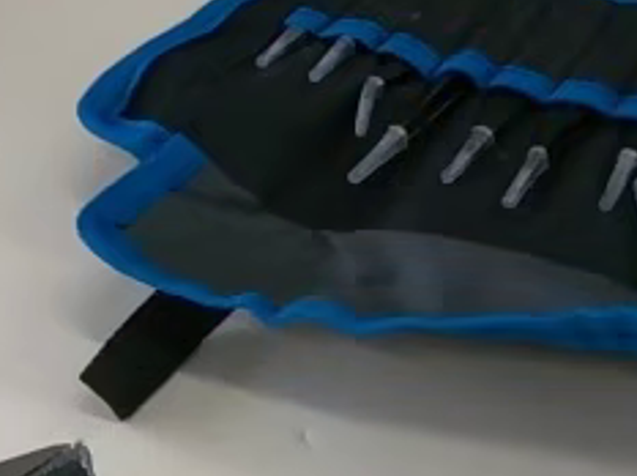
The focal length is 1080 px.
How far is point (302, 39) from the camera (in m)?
0.307
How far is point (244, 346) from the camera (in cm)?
23.3
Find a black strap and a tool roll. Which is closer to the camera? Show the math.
Black strap: pixel (170, 326), depth ~ 23.0 cm
Tool roll: pixel (395, 135), depth ~ 27.4 cm
Depths: 23.0 < 27.4
Closer to the camera: black strap
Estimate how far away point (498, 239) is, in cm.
24.7
